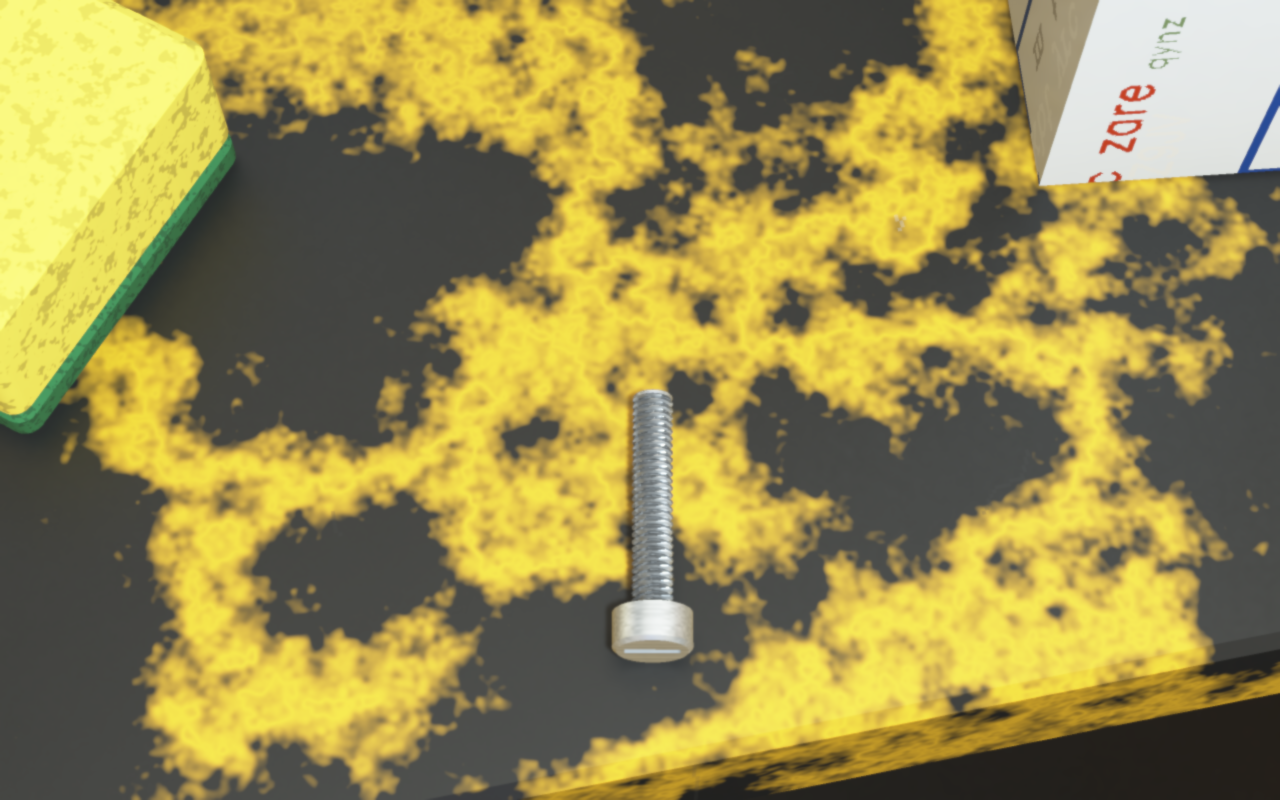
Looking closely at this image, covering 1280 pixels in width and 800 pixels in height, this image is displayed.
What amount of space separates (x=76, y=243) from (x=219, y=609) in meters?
0.056

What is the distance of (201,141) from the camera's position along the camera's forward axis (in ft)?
1.110

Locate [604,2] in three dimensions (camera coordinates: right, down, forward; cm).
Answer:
(-0.6, -6.5, 36.6)

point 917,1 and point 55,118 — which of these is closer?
point 55,118

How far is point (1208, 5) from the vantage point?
0.308m

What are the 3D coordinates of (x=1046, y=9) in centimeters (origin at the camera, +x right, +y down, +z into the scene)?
(6.1, -5.9, 33.8)

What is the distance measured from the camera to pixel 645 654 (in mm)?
316

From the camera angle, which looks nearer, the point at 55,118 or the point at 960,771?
the point at 55,118

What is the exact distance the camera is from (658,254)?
34.7 cm

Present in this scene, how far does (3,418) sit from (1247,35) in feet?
0.614

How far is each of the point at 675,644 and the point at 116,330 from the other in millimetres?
100

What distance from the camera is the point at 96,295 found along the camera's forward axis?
0.330 metres

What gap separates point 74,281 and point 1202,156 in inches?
6.71

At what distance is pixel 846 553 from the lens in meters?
0.327

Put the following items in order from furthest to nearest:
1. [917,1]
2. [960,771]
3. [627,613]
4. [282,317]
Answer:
[960,771]
[917,1]
[282,317]
[627,613]

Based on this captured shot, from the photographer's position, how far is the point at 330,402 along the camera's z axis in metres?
0.336

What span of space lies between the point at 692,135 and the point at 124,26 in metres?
0.089

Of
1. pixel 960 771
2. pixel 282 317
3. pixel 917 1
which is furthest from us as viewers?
pixel 960 771

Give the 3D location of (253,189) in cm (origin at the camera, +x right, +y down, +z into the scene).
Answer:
(-6.0, -3.3, 35.1)

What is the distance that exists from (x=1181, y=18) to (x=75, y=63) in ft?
0.513

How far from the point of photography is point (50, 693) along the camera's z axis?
0.318 meters

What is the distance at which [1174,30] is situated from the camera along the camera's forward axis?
0.313 m

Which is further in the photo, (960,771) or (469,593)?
(960,771)
